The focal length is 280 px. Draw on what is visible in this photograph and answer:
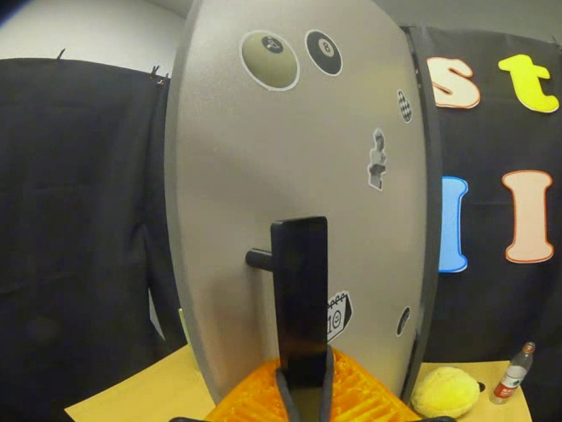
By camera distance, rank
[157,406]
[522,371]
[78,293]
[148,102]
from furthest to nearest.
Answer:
[148,102]
[78,293]
[157,406]
[522,371]

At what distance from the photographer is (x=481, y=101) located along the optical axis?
1.922 feet

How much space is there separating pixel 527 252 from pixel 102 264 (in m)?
1.411

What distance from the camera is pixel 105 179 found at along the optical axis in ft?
2.976

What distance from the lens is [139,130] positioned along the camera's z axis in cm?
100.8

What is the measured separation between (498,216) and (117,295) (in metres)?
1.328

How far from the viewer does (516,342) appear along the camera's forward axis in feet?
1.757

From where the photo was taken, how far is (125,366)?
0.852 metres

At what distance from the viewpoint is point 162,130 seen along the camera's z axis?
1.036 metres

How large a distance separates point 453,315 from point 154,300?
114.2 centimetres

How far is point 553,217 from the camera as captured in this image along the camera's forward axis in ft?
1.648

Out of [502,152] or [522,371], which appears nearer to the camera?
[522,371]

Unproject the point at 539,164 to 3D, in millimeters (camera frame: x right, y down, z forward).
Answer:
(700, -184, 516)

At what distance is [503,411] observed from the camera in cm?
31.0

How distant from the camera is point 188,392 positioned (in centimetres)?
59.0

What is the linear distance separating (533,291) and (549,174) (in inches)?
15.65

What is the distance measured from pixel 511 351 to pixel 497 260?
0.375 meters

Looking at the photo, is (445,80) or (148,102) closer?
(445,80)

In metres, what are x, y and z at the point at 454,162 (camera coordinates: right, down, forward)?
(0.458, -0.165, 0.641)

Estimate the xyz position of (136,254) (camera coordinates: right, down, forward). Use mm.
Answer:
(-587, 180, 1009)

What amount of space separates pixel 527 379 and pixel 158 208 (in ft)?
5.072

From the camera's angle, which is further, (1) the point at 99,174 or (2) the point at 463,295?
(1) the point at 99,174

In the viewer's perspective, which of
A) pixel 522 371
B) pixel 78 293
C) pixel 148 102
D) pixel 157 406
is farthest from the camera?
pixel 148 102
